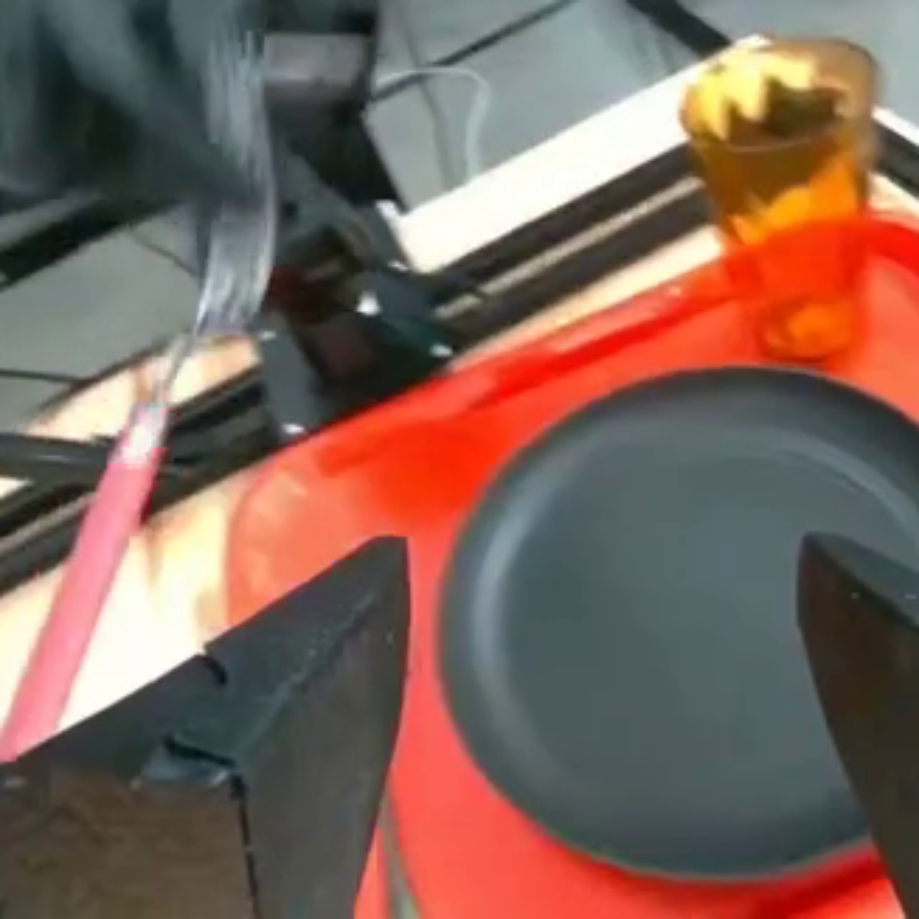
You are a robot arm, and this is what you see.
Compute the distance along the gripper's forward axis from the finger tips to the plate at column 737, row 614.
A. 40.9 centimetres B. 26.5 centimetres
B
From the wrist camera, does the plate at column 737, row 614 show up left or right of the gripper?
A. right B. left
A
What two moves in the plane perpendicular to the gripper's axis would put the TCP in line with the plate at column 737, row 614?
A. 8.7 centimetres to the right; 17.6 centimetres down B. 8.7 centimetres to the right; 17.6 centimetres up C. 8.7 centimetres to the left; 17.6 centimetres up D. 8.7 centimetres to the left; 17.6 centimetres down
A
